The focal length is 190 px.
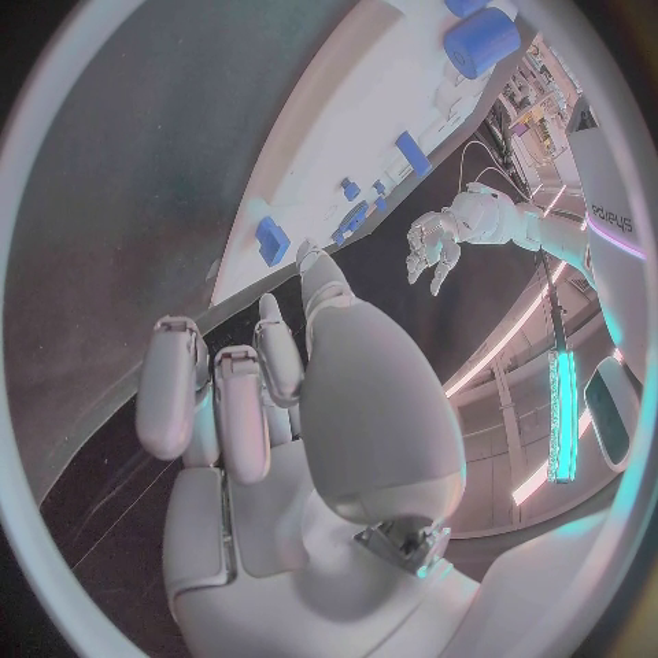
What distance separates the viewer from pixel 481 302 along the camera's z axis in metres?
1.042

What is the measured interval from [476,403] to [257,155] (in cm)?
330.1

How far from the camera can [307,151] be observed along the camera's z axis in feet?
0.262

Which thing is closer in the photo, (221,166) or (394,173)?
(221,166)

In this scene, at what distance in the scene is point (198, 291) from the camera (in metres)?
0.135

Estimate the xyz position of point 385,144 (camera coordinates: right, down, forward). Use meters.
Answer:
(0.055, -0.130, 0.127)

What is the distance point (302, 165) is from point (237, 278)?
0.121 m

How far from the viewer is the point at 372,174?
6.88 inches

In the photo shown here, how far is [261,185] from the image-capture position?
0.092 m

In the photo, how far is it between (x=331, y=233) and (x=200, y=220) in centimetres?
25.3

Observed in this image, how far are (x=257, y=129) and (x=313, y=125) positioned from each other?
27mm

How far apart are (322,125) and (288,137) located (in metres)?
0.018

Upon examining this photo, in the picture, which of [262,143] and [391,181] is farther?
[391,181]

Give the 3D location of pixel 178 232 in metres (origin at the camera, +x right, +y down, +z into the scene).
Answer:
(-0.079, -0.042, 0.077)

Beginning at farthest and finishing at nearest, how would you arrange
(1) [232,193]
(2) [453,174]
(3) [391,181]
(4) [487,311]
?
1. (4) [487,311]
2. (2) [453,174]
3. (3) [391,181]
4. (1) [232,193]

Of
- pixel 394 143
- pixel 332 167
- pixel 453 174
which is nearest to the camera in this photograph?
pixel 332 167

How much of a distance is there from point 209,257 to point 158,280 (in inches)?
1.57

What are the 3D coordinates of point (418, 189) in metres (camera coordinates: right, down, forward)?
(0.427, -0.495, 0.675)

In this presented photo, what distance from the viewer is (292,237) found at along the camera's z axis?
0.201m

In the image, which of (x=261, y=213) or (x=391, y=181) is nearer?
(x=261, y=213)

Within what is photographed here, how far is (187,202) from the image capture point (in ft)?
0.225

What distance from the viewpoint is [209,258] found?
0.384 feet

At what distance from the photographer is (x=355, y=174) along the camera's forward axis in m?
0.145
